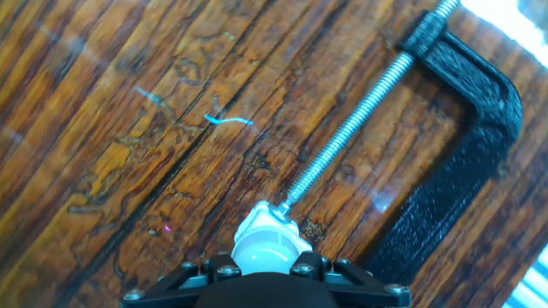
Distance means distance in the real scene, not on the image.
How far from the spot at 43,254 is the spot at 337,128? Straight line: 28.7 centimeters.
How far from the camera would you say the spot at 337,128 is? It's about 35.0 centimeters away.
Compute the norm of the vector from the spot at 45,294 to the spot at 130,178. Approximately 13.2 centimeters.
Checking: how far is the spot at 187,73 from my camera right now? The camera is 34.7 centimeters from the spot at 187,73.
How far is the spot at 371,86 from where the picture was taken? About 34.8 centimeters from the camera.
How far apart are the spot at 187,73 and the spot at 505,61 in real space, point to point? Roughly 27.9 centimeters.
